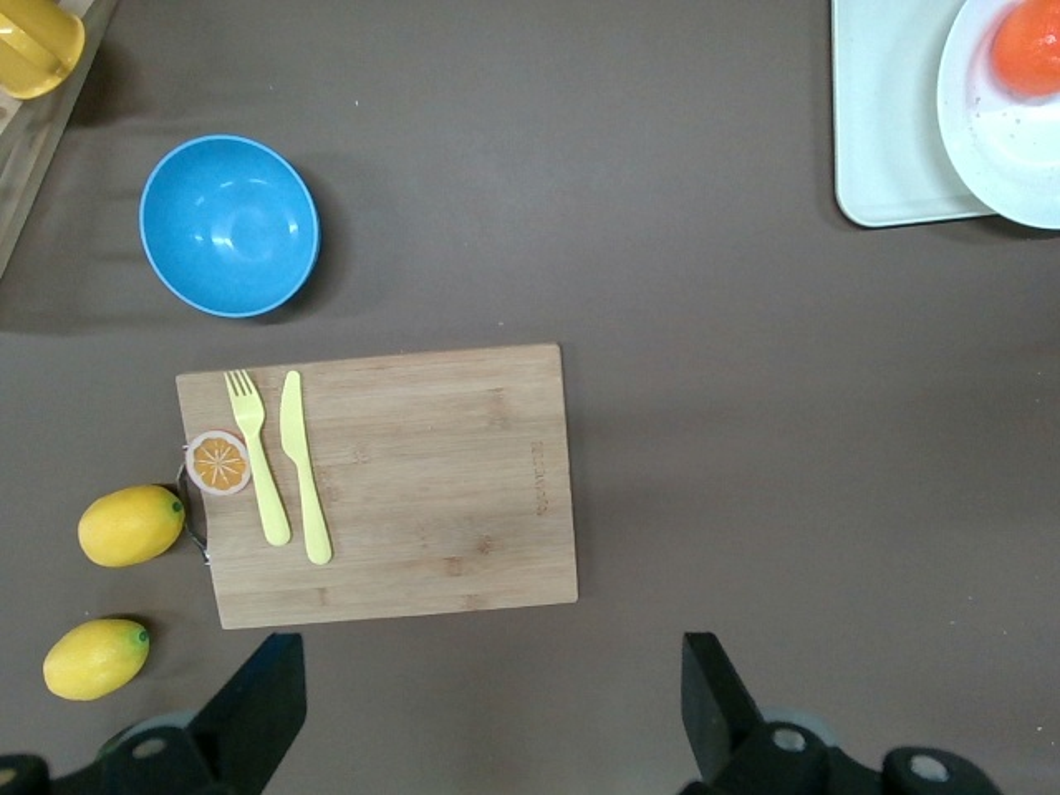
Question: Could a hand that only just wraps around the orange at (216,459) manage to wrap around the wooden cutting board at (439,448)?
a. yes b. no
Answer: b

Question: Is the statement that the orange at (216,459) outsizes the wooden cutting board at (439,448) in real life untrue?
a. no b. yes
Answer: b

